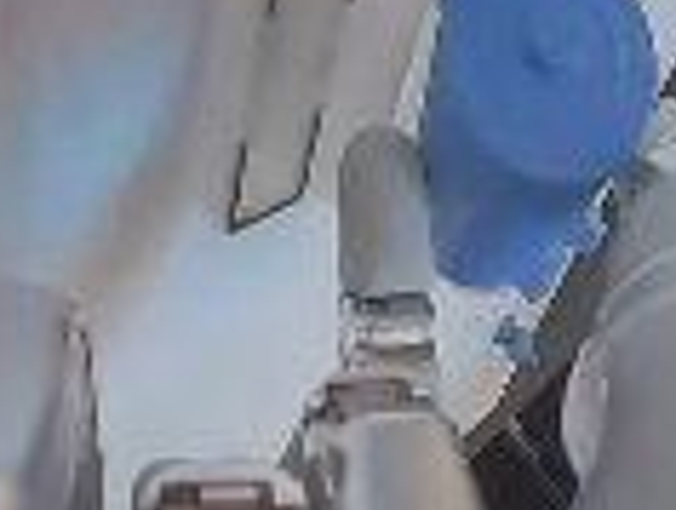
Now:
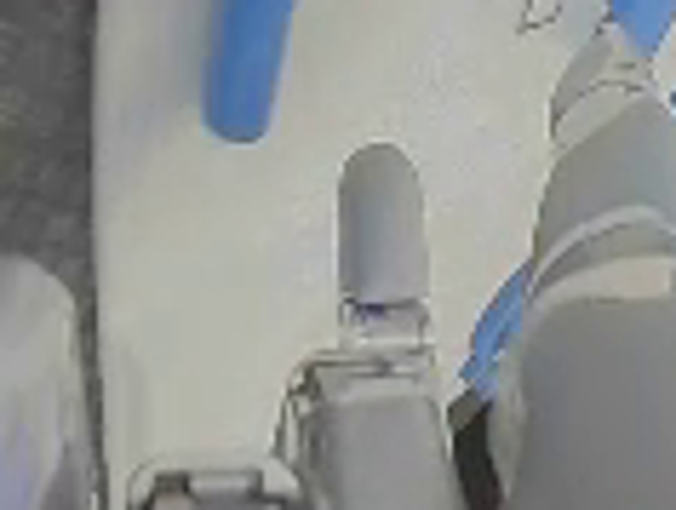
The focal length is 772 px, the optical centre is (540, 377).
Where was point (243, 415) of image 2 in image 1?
out of view
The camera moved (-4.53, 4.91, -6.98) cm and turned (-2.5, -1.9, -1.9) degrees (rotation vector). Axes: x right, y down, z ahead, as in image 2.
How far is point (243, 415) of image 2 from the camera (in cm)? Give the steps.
In image 1: out of view, so can't triangulate
Depth by eye ~ 24.4 cm
